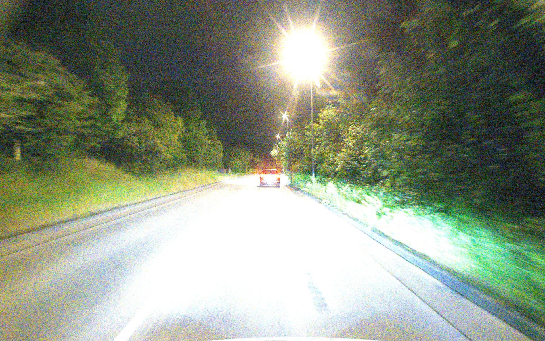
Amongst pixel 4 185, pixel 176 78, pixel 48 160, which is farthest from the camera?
pixel 176 78

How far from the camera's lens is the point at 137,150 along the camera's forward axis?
2383 cm

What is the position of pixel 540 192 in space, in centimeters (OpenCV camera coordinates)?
(365, 33, 636)

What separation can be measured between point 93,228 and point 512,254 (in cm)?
970

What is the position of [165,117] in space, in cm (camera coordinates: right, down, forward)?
(-716, -308, 2939)

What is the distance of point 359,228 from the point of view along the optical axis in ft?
39.9

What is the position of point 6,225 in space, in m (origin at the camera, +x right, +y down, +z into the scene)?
(-5.48, 1.11, 9.28)

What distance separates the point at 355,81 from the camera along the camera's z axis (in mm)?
38022

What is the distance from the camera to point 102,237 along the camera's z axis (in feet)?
33.3

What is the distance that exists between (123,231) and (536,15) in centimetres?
956

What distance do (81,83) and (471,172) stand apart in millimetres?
14348

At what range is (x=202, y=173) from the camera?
158 ft

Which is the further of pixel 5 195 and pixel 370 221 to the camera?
pixel 370 221

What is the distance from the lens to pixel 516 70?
665cm

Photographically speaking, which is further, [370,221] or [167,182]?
[167,182]

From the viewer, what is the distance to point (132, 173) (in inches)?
943

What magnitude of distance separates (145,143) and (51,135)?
1126 cm

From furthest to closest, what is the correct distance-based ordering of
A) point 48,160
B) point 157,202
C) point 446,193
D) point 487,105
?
point 157,202, point 48,160, point 446,193, point 487,105

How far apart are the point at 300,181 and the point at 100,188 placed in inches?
804

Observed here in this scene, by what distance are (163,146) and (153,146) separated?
158cm

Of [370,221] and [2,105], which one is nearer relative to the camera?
[2,105]

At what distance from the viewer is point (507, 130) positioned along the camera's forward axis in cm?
706

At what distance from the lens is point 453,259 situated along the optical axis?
6.45 m
